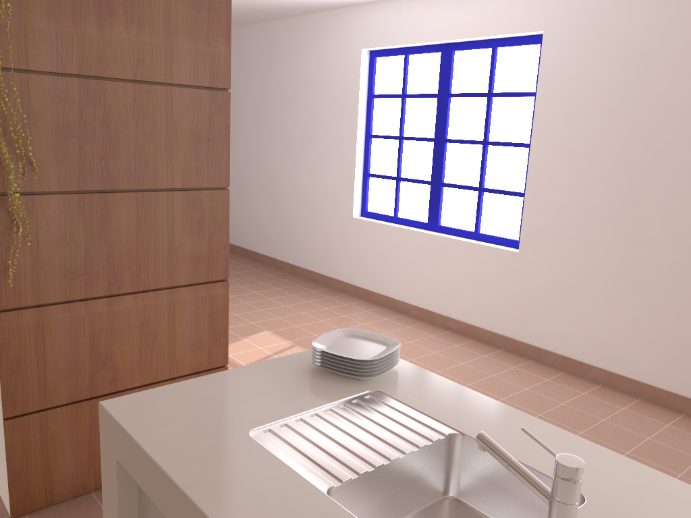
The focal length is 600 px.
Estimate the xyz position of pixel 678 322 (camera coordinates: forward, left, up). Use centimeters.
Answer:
(335, -186, -35)

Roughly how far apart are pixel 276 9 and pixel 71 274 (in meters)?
3.95

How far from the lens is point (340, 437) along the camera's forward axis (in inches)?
52.5

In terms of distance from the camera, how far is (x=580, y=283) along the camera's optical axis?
3.77 meters

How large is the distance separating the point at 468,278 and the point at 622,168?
1.35 metres

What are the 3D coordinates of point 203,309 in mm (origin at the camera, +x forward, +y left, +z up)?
(2563, 608, -218)

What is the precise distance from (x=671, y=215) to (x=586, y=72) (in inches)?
39.1

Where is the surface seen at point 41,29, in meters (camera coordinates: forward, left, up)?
(1.97, 1.00, 0.75)

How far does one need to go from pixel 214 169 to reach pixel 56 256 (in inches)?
27.5

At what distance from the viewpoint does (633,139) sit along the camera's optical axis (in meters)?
3.44

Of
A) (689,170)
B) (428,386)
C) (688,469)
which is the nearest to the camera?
(428,386)

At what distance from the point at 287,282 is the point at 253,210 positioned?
119 cm

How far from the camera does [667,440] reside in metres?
3.06

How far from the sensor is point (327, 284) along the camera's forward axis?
18.7ft

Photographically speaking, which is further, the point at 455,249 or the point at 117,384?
the point at 455,249

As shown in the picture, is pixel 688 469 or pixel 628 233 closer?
pixel 688 469

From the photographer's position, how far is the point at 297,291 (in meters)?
5.50

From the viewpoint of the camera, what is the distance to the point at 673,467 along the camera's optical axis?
280cm

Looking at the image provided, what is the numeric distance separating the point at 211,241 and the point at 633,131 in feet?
8.15

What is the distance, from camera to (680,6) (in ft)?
10.4

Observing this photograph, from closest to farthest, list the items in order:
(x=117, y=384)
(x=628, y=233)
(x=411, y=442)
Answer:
(x=411, y=442) → (x=117, y=384) → (x=628, y=233)

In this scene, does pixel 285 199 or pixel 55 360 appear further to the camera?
pixel 285 199

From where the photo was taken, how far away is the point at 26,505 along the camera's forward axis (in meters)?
2.23
